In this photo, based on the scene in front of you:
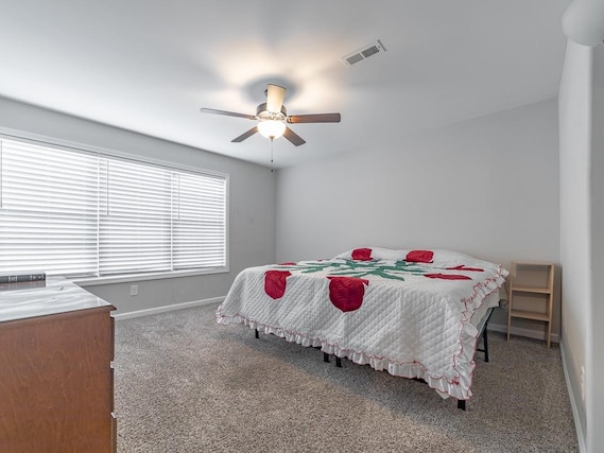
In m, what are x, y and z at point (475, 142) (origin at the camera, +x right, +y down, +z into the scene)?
(1.94, -0.94, 3.42)

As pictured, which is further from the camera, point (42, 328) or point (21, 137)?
point (21, 137)

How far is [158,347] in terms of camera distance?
2.73 m

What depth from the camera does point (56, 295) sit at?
1.27 metres

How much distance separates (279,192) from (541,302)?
400 centimetres

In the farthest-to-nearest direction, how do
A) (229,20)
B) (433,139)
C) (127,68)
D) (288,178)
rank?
(288,178), (433,139), (127,68), (229,20)

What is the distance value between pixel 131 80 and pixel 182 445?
2682mm

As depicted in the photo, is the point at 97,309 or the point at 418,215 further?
the point at 418,215

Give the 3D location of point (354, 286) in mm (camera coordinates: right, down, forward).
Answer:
(360, 419, 2104)

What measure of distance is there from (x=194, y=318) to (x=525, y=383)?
128 inches

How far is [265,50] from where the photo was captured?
84.3 inches

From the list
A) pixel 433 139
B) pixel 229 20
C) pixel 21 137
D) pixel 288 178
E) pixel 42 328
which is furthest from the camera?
pixel 288 178

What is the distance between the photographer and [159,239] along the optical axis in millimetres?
4112

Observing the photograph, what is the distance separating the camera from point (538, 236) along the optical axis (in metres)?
3.01

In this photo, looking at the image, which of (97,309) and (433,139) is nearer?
(97,309)

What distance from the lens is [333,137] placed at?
3994mm

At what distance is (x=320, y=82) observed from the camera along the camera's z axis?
8.46ft

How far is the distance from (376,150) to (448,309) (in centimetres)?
303

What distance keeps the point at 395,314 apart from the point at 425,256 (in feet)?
5.72

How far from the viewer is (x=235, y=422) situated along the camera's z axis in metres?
1.64

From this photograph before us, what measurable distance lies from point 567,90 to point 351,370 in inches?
102

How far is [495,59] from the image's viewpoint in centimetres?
228

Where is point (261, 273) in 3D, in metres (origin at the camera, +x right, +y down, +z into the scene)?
(-0.38, 0.43, 2.81)
